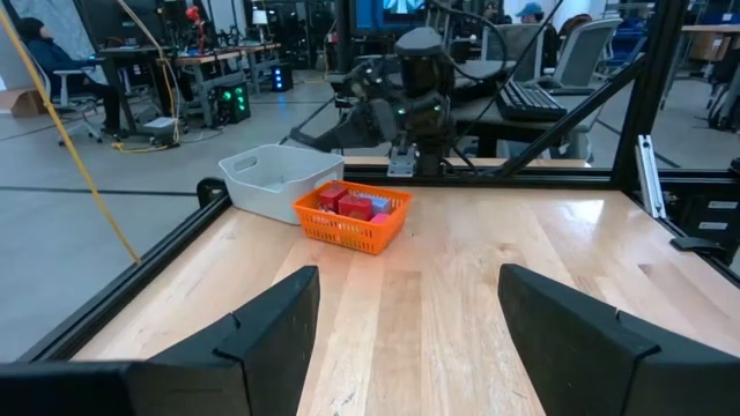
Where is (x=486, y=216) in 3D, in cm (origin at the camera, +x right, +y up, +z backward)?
(18.6, -0.8, -61.6)

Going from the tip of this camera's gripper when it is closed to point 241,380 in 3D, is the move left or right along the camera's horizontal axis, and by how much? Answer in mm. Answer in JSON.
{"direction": "left", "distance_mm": 31}

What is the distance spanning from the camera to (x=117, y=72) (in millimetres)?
3619

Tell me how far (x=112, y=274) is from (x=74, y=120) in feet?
11.98

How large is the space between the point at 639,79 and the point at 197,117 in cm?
509.0

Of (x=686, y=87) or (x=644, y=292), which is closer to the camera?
(x=644, y=292)

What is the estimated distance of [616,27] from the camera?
1512mm

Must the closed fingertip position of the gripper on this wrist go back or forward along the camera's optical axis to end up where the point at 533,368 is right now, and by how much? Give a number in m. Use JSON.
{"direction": "back", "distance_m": 0.022}

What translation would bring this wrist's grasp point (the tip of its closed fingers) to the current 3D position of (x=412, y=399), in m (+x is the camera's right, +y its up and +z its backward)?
(0.023, -0.142, -0.211)

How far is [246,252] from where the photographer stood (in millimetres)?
540

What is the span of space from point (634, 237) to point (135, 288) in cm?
68.2

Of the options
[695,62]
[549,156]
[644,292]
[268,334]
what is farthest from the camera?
[695,62]

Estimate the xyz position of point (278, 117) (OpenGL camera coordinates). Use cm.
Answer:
(-126.1, 125.5, -496.0)

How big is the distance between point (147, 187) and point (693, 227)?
10.864 ft

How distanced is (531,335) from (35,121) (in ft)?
23.14

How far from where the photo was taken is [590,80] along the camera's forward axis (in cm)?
157.7

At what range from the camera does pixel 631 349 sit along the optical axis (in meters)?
0.06

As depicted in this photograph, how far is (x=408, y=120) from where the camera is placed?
0.56 m

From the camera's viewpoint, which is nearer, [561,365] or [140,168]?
[561,365]

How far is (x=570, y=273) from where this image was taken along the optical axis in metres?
0.47

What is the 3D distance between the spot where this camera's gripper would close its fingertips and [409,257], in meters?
0.41

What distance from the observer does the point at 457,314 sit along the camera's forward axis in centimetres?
41.3

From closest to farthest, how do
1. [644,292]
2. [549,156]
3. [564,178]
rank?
[644,292], [564,178], [549,156]

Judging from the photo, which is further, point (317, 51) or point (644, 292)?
point (317, 51)

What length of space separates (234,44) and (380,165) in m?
4.82

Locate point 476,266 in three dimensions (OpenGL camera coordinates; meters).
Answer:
(0.136, -0.072, -0.492)

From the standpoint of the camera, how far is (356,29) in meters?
1.07
